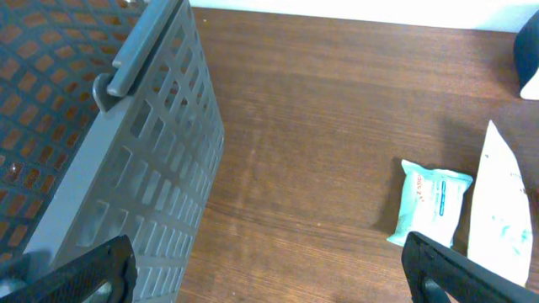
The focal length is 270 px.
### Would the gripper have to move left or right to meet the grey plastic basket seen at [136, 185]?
Left, I think.

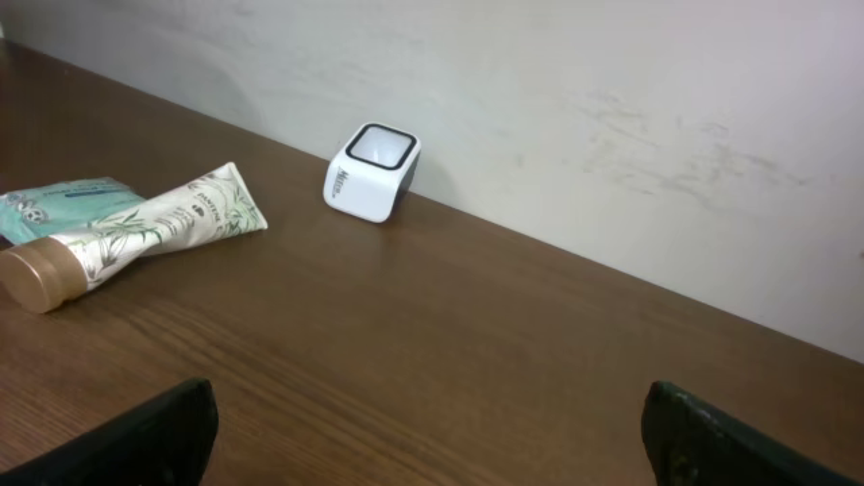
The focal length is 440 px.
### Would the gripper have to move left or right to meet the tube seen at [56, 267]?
Left, I think.

